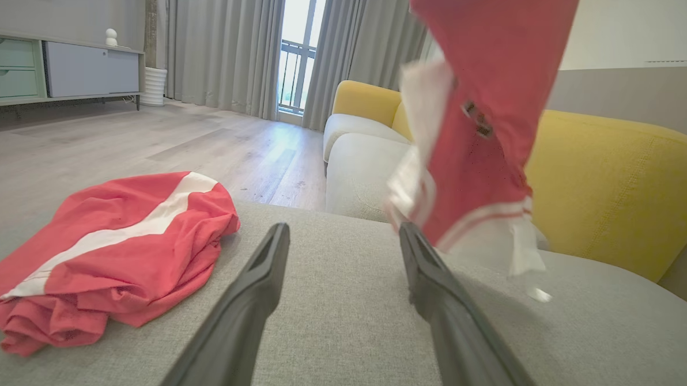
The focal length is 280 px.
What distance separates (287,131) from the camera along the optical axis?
315.7 centimetres

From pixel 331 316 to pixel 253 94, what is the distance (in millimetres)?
3714

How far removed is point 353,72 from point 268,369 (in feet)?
12.110

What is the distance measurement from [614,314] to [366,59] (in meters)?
3.598

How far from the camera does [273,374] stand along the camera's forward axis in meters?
0.189

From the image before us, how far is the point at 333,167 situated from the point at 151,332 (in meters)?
1.032

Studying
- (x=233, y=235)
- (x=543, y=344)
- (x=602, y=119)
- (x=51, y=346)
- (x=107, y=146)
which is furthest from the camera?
(x=107, y=146)

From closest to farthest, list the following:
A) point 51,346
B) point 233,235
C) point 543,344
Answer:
point 51,346
point 543,344
point 233,235

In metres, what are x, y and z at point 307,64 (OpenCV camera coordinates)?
(-0.452, -1.620, 3.621)

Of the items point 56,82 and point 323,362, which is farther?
point 56,82

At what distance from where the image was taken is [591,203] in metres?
0.704

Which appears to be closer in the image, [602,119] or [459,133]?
[459,133]

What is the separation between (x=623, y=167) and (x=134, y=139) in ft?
7.490

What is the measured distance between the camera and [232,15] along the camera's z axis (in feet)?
10.725

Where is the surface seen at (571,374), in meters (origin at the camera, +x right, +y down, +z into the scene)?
(0.207, 0.165, 0.237)

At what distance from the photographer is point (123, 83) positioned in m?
2.231

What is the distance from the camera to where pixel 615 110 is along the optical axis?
3.317 feet

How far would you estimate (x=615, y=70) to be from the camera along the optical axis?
1.041 m

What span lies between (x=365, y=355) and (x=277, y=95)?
3714mm

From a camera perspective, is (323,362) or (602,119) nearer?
(323,362)

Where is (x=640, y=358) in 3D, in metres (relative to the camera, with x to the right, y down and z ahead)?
(0.321, 0.178, 0.275)

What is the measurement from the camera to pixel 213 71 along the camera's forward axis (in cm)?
343.0

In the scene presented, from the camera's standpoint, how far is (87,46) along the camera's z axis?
180.2cm
